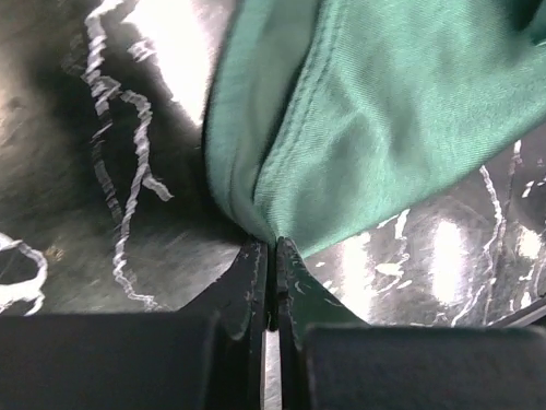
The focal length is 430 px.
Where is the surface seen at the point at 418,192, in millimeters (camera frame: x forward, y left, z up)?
(169, -58, 5)

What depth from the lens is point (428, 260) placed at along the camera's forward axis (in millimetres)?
198

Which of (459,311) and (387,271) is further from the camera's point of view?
(459,311)

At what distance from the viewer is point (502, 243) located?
217mm

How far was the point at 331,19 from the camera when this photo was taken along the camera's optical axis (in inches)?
4.89

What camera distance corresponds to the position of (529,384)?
3.1 cm

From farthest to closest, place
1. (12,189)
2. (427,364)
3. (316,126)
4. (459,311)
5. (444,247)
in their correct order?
(459,311)
(444,247)
(316,126)
(12,189)
(427,364)

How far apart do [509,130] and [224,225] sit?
0.125 metres

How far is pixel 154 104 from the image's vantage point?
0.118 meters

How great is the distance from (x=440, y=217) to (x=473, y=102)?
0.052 metres

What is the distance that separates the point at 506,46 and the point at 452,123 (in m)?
0.035

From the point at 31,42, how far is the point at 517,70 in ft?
0.550

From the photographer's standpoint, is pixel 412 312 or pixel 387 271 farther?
pixel 412 312

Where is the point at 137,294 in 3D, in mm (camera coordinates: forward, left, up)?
(144, 45, -30)

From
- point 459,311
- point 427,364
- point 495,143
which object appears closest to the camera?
point 427,364

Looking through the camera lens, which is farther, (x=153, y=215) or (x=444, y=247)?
(x=444, y=247)

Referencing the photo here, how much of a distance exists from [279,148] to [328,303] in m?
0.060

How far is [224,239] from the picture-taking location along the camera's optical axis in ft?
0.484

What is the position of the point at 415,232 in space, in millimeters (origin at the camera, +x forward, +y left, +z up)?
(186, -62, -12)

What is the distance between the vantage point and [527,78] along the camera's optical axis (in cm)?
16.7

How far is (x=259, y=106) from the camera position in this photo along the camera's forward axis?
0.129 meters

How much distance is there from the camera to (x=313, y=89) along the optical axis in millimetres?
131

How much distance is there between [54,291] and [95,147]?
0.048m
